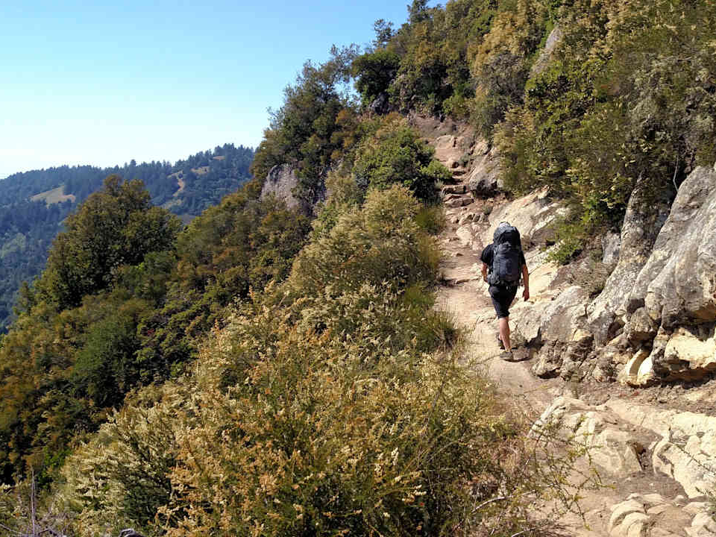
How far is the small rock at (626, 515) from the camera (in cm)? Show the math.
Endpoints: (608, 521), (650, 521)
Real span ≈ 26.7 cm
Apparent span = 650 − 608 = 42 px
Focal length ≈ 460 px
Depth = focal length × real span ÷ apparent span = 460 × 26.7 ÷ 42 = 292.4 cm
